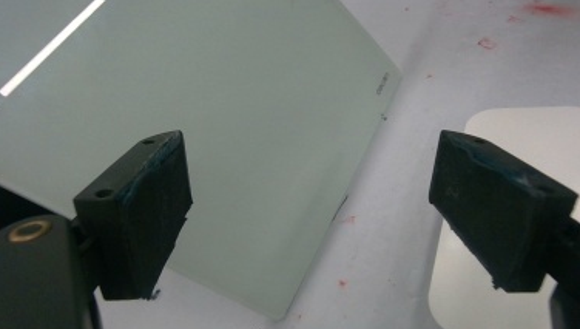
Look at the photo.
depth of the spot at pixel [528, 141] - 0.195 metres.
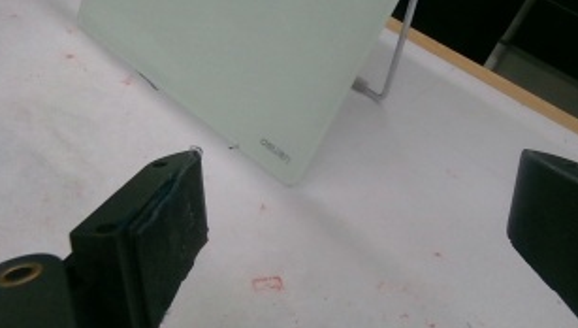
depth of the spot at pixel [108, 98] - 0.264 metres.
